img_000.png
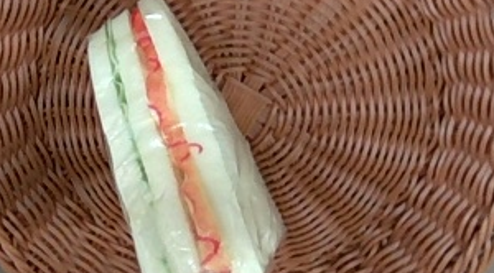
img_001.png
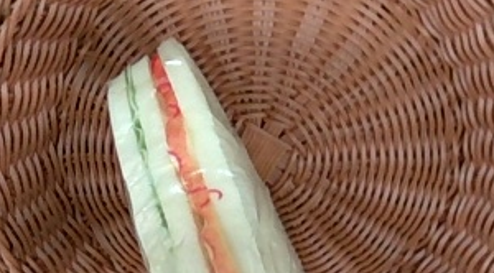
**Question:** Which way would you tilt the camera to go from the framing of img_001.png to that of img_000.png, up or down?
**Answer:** down

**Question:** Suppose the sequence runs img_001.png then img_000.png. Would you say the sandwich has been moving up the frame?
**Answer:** yes

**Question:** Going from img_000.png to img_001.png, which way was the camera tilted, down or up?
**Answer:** up

